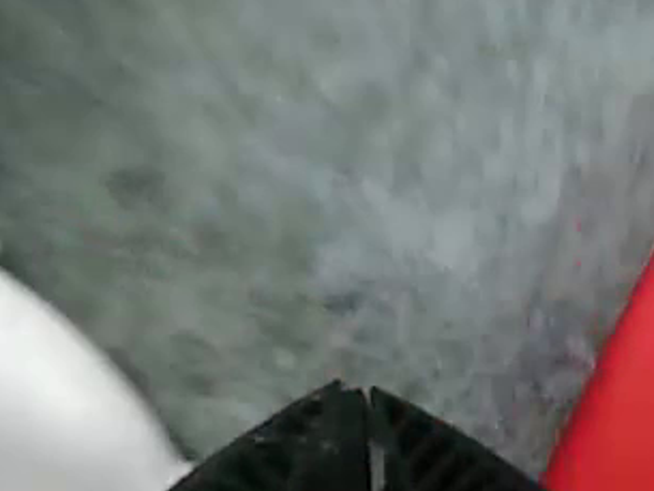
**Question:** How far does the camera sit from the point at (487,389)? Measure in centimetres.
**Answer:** approximately 14cm

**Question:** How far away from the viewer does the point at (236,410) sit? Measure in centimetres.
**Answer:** approximately 14cm

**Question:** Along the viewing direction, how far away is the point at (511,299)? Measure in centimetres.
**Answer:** approximately 14cm

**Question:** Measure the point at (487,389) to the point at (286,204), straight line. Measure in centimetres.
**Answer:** approximately 4cm

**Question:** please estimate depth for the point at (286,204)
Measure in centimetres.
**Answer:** approximately 14cm

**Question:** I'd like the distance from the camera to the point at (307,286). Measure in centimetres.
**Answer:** approximately 14cm

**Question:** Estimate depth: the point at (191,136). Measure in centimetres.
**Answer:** approximately 14cm

